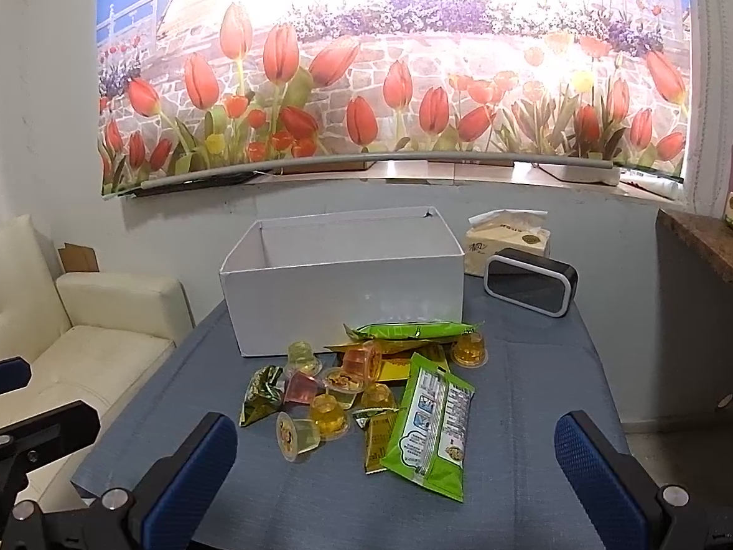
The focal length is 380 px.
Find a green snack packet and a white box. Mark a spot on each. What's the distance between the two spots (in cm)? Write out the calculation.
Green snack packet: at (262, 399), depth: about 37.5 cm
White box: at (307, 275), depth: about 42.0 cm
Difference across the image: about 13.6 cm
Depth difference = 42.0 - 37.5 = 4.5 cm
Total distance = sqrt(difference across the image^2 + depth difference^2) = sqrt(13.6^2 + 4.5^2) = 14.3 cm
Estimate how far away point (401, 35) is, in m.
0.589
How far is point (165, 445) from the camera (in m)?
0.339
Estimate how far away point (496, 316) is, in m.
0.533
